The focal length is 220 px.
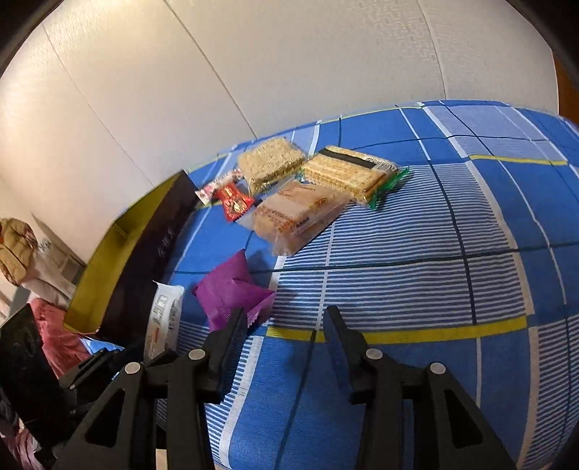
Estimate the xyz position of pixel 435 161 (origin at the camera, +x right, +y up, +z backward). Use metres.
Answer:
(0.140, 0.084, -0.161)

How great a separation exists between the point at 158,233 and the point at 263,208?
0.494 feet

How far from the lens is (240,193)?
0.242 metres

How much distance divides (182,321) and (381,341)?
0.162 m

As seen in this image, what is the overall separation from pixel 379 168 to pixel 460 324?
0.133 m

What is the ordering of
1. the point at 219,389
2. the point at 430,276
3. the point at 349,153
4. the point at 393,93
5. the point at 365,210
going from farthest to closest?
1. the point at 393,93
2. the point at 349,153
3. the point at 365,210
4. the point at 430,276
5. the point at 219,389

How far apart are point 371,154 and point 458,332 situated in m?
0.191

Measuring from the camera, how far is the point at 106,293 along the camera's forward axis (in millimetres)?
321

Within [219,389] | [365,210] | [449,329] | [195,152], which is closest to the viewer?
[219,389]

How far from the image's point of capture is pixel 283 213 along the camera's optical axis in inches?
6.53

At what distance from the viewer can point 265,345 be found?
13.3cm

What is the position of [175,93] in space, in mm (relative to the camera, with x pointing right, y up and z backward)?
(-237, 342, -345)

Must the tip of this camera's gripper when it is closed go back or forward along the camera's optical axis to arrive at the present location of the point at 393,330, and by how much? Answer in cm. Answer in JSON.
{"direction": "back", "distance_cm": 2.5}

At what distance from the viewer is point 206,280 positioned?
15.4 centimetres

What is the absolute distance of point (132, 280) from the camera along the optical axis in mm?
193

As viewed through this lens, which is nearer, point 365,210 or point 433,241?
point 433,241

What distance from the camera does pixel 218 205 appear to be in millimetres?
281

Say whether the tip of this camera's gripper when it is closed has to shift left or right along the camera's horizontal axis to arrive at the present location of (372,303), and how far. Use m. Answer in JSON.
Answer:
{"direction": "right", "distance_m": 0.049}

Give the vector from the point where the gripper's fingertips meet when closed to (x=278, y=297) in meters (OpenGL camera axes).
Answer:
(-0.006, 0.005, -0.023)

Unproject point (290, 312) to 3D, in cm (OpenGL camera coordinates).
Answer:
(0.4, -3.9, -14.1)

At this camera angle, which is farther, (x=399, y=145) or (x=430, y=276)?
(x=399, y=145)

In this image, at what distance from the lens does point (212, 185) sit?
28.9 centimetres

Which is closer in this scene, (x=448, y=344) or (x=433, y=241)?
(x=448, y=344)

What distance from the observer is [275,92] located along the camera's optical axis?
1.090 ft

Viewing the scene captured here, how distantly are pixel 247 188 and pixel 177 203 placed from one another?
0.106m

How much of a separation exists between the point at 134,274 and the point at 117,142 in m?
0.558

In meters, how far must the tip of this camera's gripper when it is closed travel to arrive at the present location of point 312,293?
0.023
